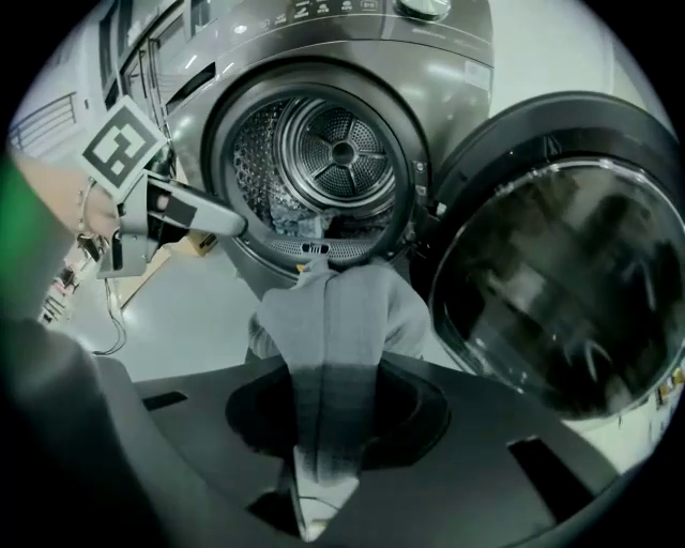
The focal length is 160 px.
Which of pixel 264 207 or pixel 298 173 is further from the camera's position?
pixel 298 173

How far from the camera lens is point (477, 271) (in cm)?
15.3

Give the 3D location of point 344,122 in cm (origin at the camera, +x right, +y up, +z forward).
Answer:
(0.7, 57.4, 49.6)

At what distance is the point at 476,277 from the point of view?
0.157 meters

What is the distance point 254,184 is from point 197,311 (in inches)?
28.30

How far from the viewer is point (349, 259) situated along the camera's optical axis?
1.297 ft

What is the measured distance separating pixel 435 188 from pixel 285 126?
673 millimetres

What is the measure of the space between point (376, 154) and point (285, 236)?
19.35 inches

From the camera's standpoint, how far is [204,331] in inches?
23.99

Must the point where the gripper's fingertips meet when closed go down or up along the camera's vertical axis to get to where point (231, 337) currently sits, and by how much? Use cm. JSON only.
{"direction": "down", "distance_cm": 23.8}

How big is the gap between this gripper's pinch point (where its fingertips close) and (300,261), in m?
0.346

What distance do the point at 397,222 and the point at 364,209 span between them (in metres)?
0.475

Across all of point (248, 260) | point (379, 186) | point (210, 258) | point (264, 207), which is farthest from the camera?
point (210, 258)

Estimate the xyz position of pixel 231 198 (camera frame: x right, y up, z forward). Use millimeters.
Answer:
(-258, 169, 316)

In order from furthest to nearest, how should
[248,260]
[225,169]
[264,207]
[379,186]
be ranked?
1. [379,186]
2. [264,207]
3. [248,260]
4. [225,169]

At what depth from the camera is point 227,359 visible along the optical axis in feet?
1.743

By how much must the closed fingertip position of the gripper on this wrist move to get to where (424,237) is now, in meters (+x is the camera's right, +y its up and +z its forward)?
(0.134, 0.105, 0.125)

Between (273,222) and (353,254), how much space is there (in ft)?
1.142

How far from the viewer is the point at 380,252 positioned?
347 mm

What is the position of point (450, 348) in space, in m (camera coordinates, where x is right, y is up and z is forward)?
(0.164, -0.118, 0.206)

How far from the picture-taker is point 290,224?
1.778ft

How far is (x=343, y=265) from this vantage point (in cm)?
40.4

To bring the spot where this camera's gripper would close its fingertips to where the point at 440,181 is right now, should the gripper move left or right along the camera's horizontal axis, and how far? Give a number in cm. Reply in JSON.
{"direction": "right", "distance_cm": 13.4}

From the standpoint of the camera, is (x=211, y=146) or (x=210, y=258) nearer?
(x=211, y=146)

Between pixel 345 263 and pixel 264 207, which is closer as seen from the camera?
pixel 345 263

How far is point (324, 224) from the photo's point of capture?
1.697 feet

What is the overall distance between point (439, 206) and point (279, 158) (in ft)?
2.296
